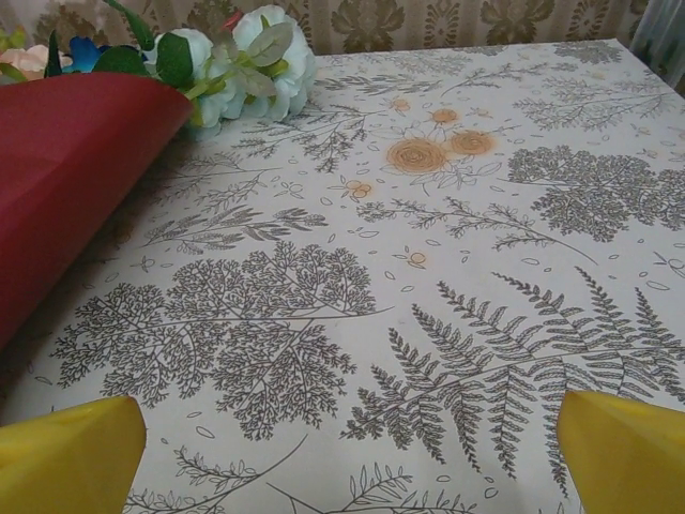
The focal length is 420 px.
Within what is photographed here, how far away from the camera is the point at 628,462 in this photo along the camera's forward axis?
71 millimetres

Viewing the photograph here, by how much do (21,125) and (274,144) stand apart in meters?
0.153

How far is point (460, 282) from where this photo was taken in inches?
8.39

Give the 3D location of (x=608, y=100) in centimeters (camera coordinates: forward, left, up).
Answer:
(32.3, -20.6, 12.2)

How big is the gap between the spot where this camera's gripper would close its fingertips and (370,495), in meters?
0.078

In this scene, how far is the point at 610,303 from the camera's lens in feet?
0.657

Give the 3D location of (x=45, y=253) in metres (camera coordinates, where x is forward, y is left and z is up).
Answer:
(0.177, 0.129, 0.001)

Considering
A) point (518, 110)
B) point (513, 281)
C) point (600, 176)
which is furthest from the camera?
point (518, 110)

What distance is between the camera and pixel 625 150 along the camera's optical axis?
0.279 m

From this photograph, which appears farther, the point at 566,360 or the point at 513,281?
the point at 513,281

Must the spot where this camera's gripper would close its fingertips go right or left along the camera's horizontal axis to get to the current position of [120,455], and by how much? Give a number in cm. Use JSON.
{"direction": "left", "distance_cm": 4.8}

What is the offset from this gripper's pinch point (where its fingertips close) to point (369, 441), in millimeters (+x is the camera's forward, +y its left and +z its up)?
(70, -8, -37)

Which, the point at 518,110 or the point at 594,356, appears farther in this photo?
the point at 518,110

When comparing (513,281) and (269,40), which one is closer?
(513,281)

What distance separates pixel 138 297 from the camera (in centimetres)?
21.7

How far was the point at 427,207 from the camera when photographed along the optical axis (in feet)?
0.826

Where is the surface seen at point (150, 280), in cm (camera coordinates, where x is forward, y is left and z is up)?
(22.5, 10.5, -1.3)

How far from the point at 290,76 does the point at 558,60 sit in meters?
0.246

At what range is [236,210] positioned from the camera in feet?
0.846

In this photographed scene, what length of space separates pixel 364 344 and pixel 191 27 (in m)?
0.354

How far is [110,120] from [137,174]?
31 mm

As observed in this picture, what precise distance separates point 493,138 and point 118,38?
35.8 centimetres

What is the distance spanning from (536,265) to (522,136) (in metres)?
0.121

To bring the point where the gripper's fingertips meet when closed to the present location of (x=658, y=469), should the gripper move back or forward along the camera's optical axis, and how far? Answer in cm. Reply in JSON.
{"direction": "back", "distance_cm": 2.8}

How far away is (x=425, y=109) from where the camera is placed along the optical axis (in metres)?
0.325

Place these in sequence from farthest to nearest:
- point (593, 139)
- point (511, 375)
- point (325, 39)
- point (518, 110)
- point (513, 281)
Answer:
point (325, 39), point (518, 110), point (593, 139), point (513, 281), point (511, 375)

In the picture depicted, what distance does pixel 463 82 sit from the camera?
0.351 metres
